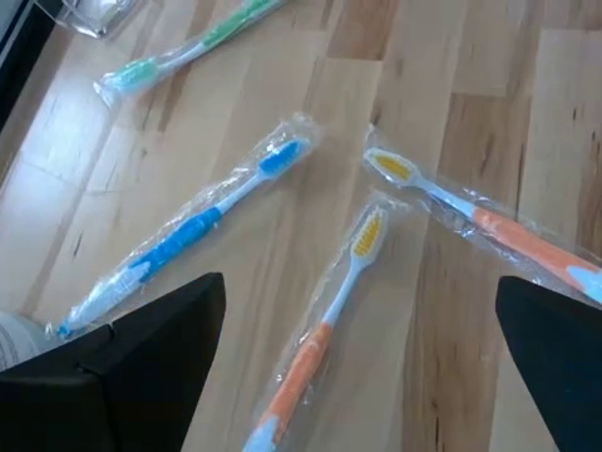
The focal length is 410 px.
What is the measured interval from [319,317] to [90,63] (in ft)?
0.858

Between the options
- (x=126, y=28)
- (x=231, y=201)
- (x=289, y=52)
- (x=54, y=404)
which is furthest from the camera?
(x=126, y=28)

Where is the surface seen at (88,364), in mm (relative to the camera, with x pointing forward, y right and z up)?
(63, -32, -21)

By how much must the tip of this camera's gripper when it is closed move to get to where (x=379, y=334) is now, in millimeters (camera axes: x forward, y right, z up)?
(92, 23, -34)

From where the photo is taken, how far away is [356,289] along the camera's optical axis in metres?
0.210

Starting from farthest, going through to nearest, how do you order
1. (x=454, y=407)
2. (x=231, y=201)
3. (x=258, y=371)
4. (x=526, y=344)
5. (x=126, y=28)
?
(x=126, y=28), (x=231, y=201), (x=258, y=371), (x=454, y=407), (x=526, y=344)

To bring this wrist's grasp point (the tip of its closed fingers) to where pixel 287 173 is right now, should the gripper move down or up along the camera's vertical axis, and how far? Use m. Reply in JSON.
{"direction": "up", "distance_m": 0.051}

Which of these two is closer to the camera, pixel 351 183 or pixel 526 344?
pixel 526 344

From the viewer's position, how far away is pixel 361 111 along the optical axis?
0.799 ft

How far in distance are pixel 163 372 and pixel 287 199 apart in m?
0.168

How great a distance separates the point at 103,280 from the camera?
248 millimetres

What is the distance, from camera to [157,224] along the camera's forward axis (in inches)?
10.03

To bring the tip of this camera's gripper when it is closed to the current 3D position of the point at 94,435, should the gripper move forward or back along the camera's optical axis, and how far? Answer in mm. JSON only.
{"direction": "back", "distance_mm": 51}

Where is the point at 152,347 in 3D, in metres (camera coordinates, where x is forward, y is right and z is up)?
(0.072, -0.026, -0.021)

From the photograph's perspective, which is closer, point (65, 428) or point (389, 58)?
point (65, 428)

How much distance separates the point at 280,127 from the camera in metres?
0.255

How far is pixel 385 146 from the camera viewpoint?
9.15 inches

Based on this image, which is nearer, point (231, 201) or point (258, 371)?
point (258, 371)

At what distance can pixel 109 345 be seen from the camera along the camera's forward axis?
0.226 feet

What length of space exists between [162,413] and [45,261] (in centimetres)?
23.6

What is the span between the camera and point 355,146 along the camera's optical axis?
0.237 meters

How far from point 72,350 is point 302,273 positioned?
15.8 cm

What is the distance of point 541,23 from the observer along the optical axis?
0.232 metres

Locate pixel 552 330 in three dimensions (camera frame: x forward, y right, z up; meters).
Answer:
(0.081, 0.052, -0.022)

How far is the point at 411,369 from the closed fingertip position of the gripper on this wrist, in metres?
0.103

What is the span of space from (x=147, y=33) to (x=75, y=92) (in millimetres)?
69

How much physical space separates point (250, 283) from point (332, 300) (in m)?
0.048
